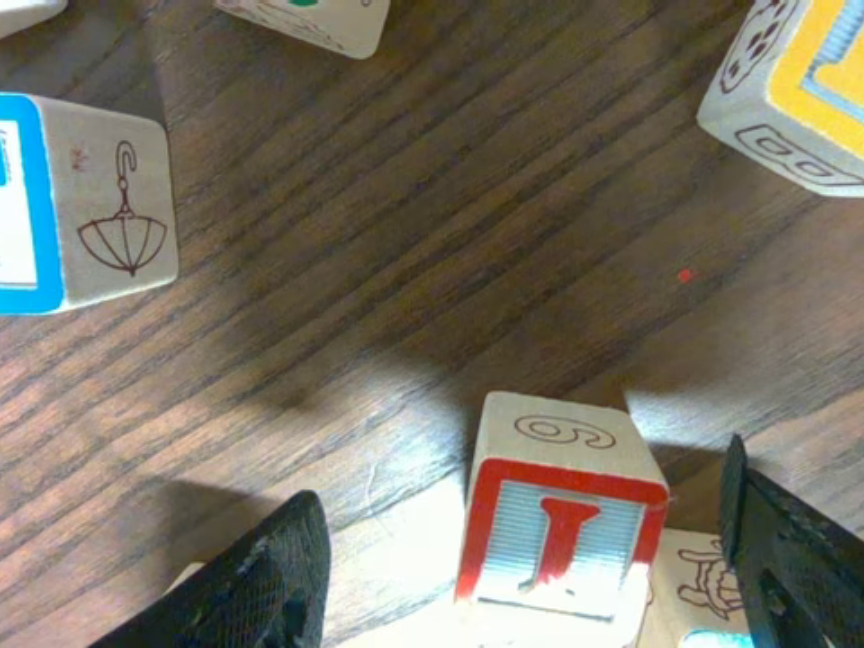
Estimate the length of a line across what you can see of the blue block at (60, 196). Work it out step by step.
Physical span: about 3.0 cm
Opposite edges: (60, 101), (60, 312)
Span in the image = 312 - 101 = 211 px
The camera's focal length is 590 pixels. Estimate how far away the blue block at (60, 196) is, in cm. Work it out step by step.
Depth = focal length * physical span / span in the image = 590 * 3.0 / 211 = 8.4 cm
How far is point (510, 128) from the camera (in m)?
0.108
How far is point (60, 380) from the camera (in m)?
0.117
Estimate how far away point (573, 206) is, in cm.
11.1
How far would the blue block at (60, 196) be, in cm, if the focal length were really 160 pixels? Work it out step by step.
Depth = focal length * physical span / span in the image = 160 * 3.0 / 211 = 2.3 cm
